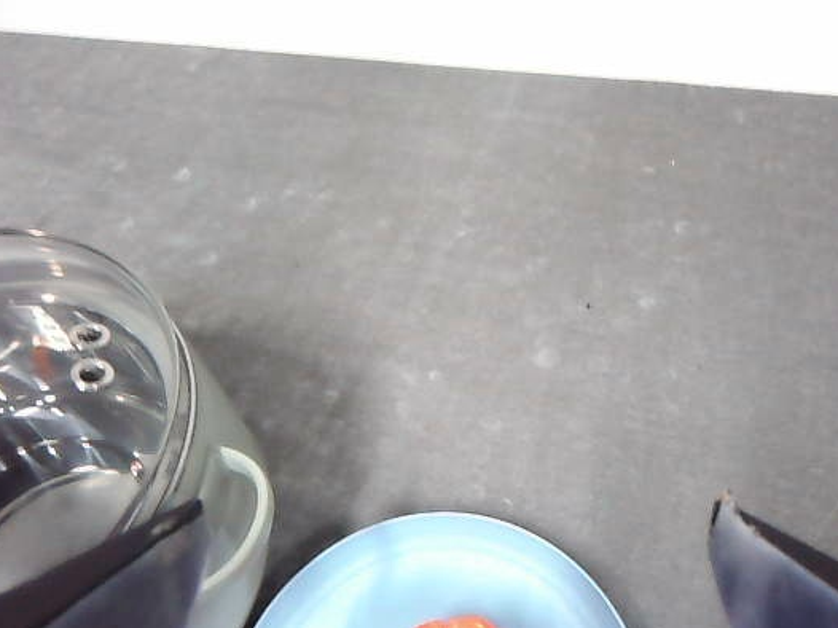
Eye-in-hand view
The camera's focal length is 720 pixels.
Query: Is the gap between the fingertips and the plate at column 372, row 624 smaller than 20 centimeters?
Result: No
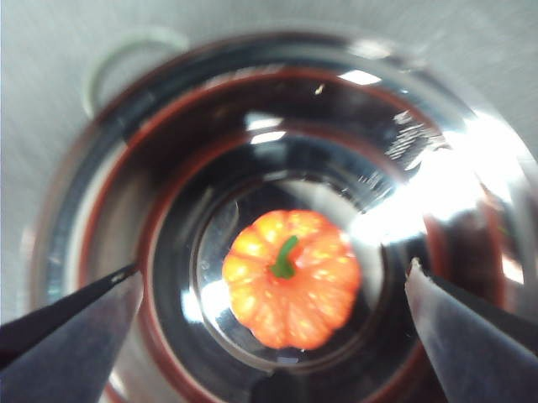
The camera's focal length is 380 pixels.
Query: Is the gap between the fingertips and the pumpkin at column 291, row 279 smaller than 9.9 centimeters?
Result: Yes
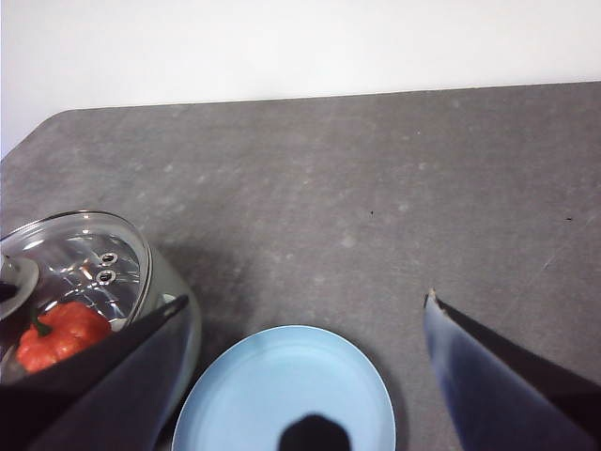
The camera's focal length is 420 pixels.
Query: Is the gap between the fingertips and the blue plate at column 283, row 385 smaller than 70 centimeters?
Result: Yes
